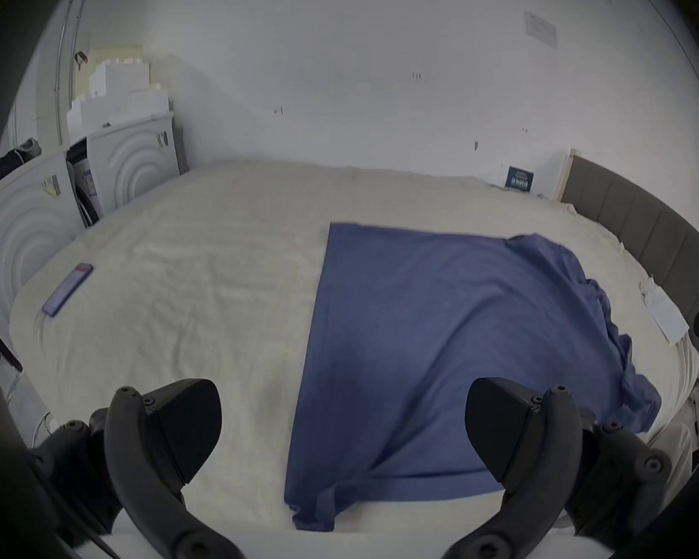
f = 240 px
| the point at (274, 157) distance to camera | 1084 millimetres |
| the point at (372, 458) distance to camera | 179 millimetres |
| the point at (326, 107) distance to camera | 914 millimetres |
